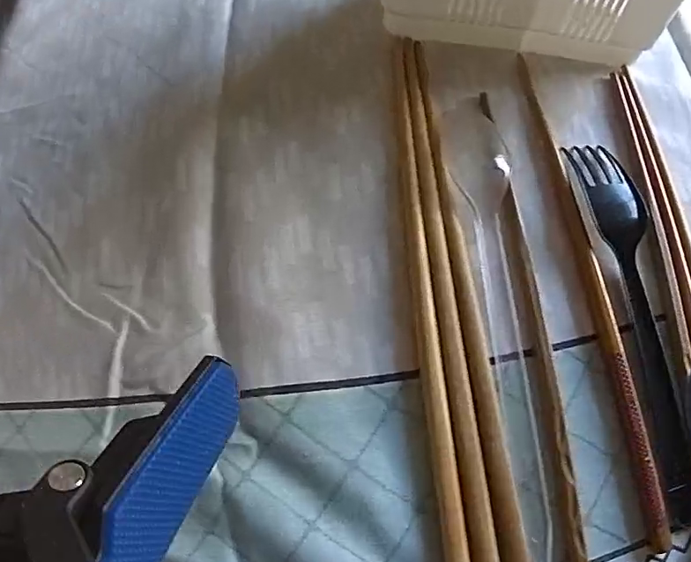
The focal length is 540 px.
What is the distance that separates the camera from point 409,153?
215 millimetres

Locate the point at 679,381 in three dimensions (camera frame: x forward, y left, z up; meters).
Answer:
(0.185, -0.130, -0.044)

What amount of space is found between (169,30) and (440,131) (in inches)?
5.77

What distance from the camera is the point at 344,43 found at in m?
0.238

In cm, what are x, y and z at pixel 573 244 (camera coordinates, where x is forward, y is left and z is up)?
(20.4, -9.1, 1.4)

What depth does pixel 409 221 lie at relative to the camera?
0.207m

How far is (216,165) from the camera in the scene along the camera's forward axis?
0.218 m

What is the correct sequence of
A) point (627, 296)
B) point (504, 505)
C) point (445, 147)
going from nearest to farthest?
point (504, 505) < point (627, 296) < point (445, 147)

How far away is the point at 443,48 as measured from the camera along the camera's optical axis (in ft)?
0.776

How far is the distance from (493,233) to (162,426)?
6.01 inches

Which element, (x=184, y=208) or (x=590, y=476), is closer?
(x=590, y=476)

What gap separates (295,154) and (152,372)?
103 millimetres

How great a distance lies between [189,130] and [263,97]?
3.6 cm

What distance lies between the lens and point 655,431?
178 mm

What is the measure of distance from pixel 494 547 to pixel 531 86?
195 millimetres

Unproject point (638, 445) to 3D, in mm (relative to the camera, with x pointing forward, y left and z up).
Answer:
(175, -105, -65)

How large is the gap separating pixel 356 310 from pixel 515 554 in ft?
0.344

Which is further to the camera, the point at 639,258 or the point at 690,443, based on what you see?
the point at 639,258

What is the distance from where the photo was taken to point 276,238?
207 mm

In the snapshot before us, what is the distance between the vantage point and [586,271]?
0.199 m

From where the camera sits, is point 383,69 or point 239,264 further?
point 383,69

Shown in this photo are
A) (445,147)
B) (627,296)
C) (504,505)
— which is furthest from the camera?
(445,147)

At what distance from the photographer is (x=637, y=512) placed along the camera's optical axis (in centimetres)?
17.0
